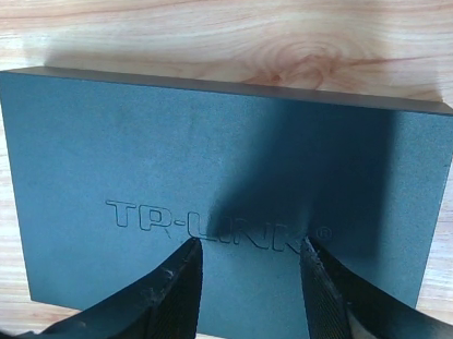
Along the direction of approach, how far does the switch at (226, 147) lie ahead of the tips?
About 0.021 meters
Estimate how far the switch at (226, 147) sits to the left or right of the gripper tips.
Left 0.008 meters
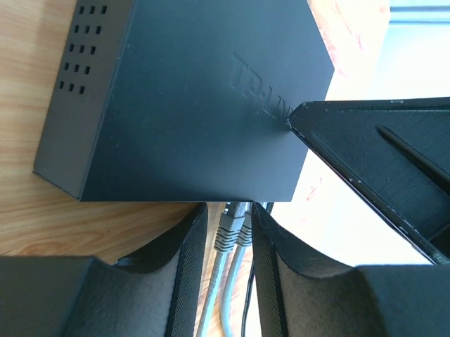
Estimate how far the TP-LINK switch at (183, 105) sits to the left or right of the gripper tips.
Left 0.013 meters
